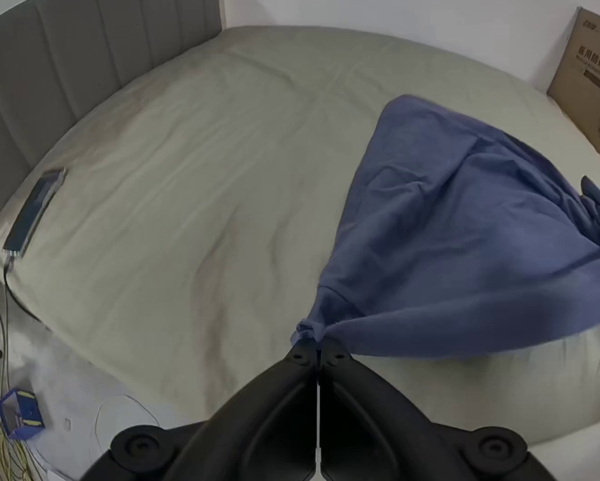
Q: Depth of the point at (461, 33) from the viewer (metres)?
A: 0.664 metres
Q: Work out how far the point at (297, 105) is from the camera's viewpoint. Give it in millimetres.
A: 377 millimetres
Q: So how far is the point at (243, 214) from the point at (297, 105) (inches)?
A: 9.1 inches
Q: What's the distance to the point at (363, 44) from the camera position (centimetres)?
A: 63.7 centimetres
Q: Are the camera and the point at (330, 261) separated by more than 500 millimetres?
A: no
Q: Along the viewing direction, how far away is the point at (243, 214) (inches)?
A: 10.0 inches
